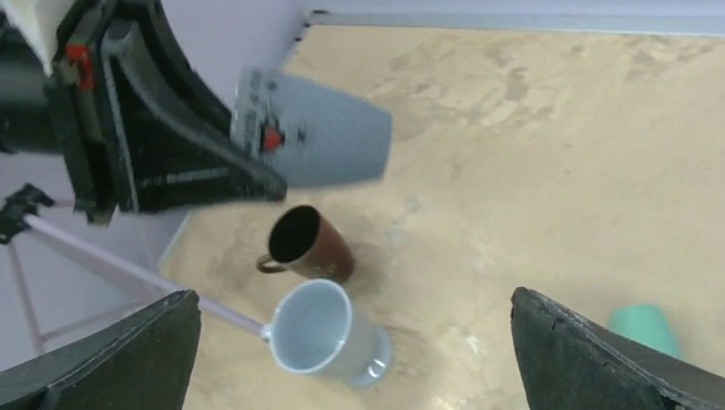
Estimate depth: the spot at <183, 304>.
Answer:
~13.0 cm
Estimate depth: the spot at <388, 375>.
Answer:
~51.4 cm
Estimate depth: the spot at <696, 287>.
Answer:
~41.8 cm
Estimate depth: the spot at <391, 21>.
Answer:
~79.0 cm
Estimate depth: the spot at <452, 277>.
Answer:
~53.2 cm
